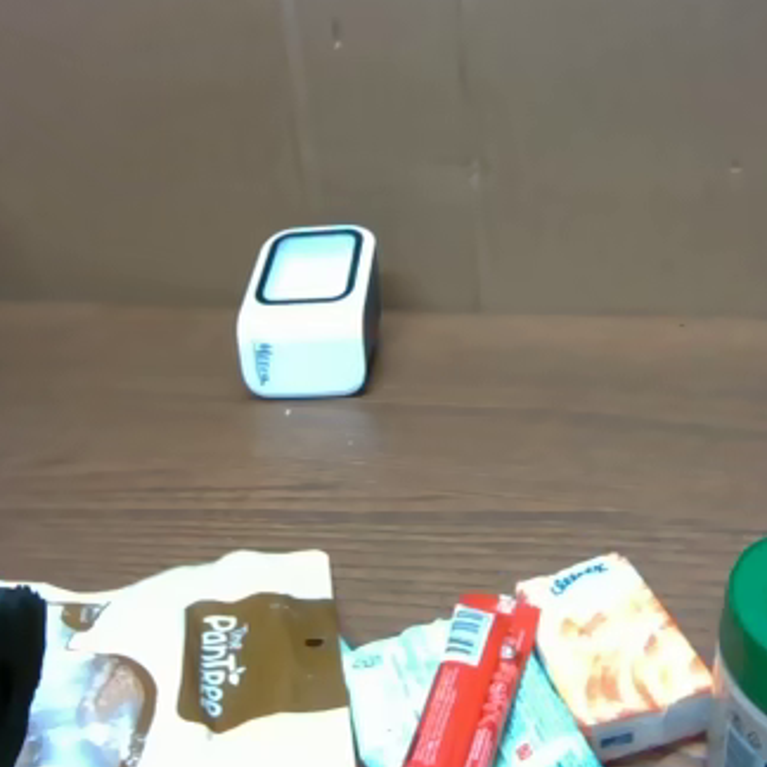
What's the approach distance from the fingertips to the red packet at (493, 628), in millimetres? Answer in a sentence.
The remaining forward travel before the fingers are even with the red packet at (493, 628) is 152 mm.

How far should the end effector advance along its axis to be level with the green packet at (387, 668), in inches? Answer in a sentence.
Along the gripper's pointing direction, the green packet at (387, 668) lies ahead of the fingertips by 5.7 in.

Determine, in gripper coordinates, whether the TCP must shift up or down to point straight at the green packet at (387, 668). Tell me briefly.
Move the gripper down.

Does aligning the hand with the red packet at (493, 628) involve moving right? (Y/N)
Y

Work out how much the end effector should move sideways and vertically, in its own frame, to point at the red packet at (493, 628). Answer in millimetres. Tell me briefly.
Go 29 mm right and 148 mm down.

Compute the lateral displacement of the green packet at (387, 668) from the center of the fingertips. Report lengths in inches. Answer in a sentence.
The horizontal offset in the image from the tool tip to the green packet at (387, 668) is 0.5 in left.

